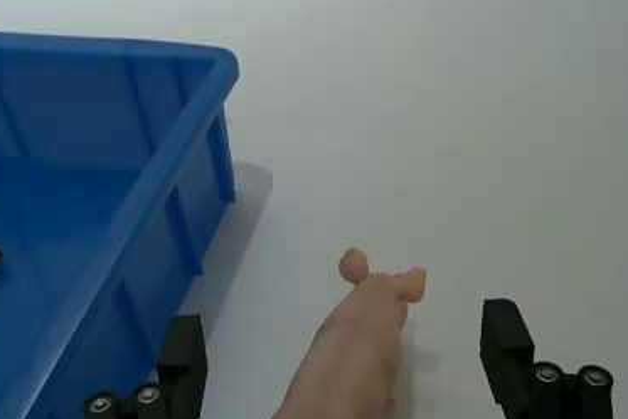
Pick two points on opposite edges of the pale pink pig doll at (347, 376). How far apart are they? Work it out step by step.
Actual size ~ 3.1 cm
Edge pixels: (301, 361), (396, 392)
Apparent size = sqrt((396 - 301)**2 + (392 - 361)**2) = 100 px
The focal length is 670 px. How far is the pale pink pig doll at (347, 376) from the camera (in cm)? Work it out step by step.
Distance from the camera = focal length * actual size / apparent size = 670 * 3.1 / 100 = 20.8 cm
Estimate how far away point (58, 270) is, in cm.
28.5
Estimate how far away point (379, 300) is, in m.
0.216
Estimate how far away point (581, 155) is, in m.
0.332
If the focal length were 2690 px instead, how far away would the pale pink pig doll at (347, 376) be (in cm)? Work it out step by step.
Distance from the camera = focal length * actual size / apparent size = 2690 * 3.1 / 100 = 83.4 cm
